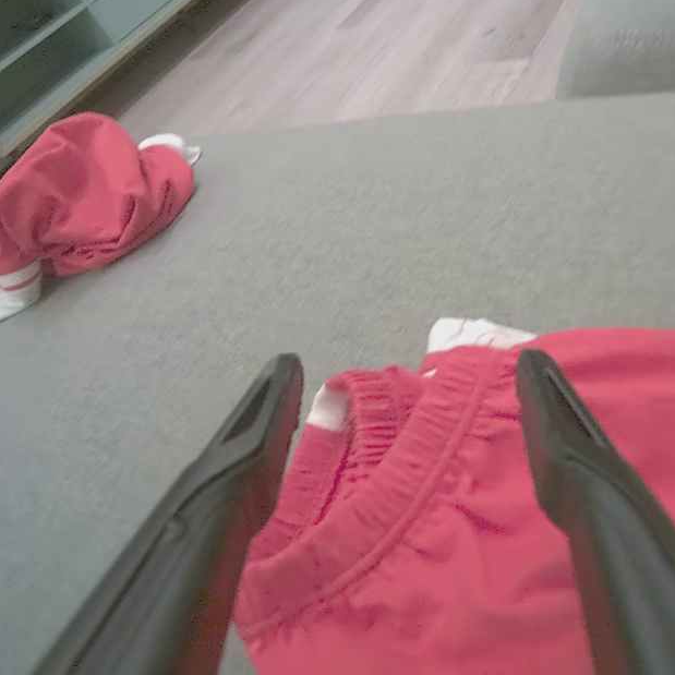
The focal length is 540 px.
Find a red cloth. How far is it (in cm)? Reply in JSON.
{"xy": [92, 193], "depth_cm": 38.4}
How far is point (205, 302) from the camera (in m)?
0.303
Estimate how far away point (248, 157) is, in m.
0.428
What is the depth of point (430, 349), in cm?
20.8
